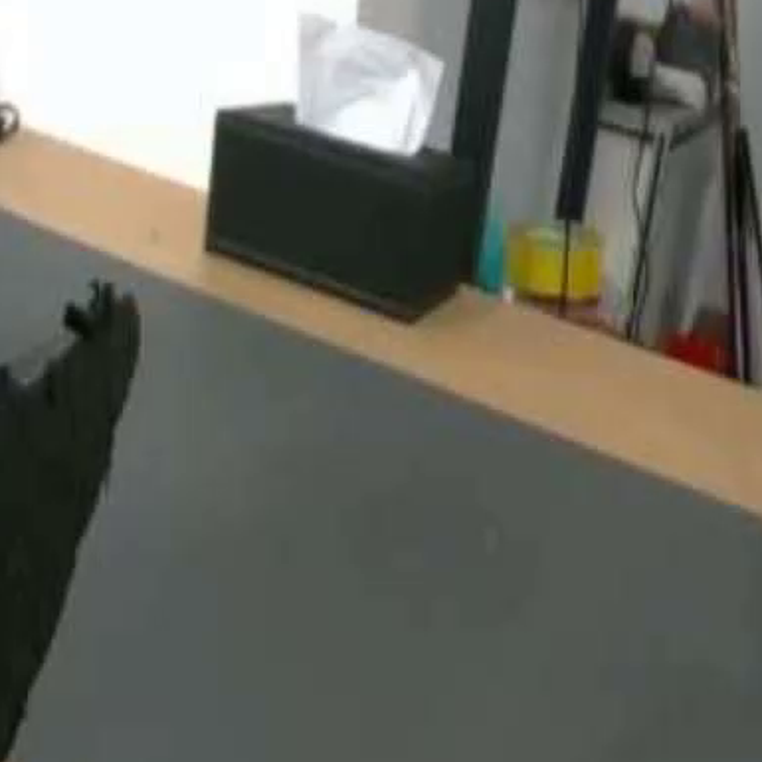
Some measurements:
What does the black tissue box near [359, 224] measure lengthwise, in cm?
Approx. 23.5 cm
